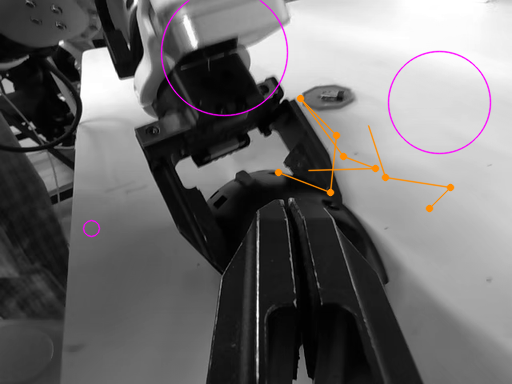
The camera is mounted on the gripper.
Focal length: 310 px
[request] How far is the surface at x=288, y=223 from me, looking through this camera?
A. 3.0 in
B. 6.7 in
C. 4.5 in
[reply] A
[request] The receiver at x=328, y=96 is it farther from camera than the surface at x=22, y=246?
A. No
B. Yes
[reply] A
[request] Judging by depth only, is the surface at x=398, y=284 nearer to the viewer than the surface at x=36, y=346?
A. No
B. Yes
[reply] B
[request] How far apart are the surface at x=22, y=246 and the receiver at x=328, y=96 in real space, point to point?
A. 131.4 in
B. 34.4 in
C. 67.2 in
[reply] B
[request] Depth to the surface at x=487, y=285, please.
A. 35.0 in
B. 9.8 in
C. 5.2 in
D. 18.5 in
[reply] C
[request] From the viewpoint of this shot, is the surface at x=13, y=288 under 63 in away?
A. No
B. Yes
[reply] B
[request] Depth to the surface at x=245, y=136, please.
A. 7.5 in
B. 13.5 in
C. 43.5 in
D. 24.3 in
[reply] A
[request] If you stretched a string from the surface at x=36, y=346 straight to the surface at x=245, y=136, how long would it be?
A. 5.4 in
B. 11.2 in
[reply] B
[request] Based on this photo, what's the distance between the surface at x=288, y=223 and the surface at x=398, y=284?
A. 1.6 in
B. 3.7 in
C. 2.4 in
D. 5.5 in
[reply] B
